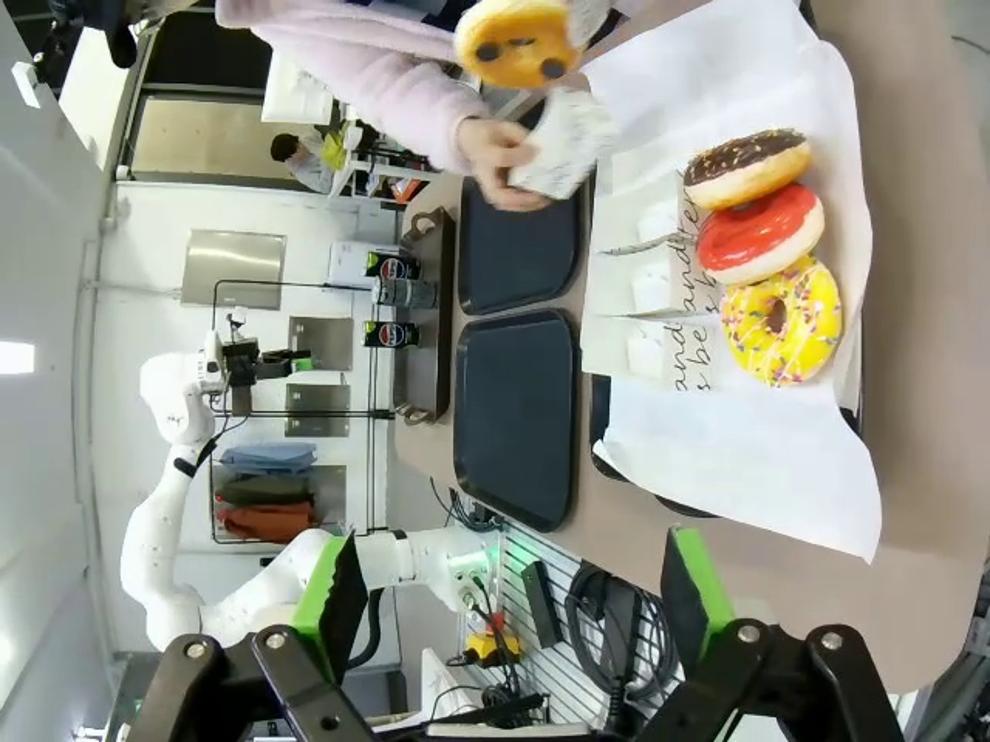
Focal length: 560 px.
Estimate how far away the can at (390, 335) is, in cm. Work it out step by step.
Actual size: about 10.9 cm
Edges: (364, 335), (418, 335)
Size in the image = 418 - 364 = 54 px
Depth = focal length * actual size / size in the image = 560 * 10.9 / 54 = 113.0 cm
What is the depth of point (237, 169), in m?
3.747
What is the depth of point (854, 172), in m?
0.289
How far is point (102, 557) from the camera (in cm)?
332.6
